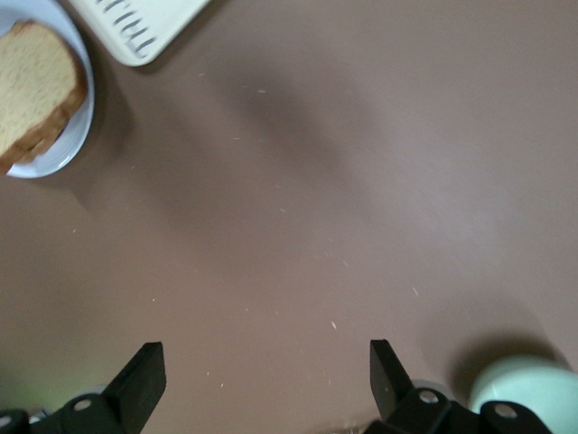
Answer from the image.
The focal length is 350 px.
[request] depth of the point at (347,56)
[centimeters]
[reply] Depth: 35.6 cm.
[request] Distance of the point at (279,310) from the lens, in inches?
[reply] Roughly 17.6 in.
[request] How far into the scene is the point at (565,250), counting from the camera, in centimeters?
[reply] About 36.4 cm from the camera.
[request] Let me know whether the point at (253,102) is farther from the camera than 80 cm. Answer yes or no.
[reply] no
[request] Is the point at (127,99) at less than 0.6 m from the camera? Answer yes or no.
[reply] yes
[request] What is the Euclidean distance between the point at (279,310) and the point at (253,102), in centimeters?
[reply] roughly 25.4 cm
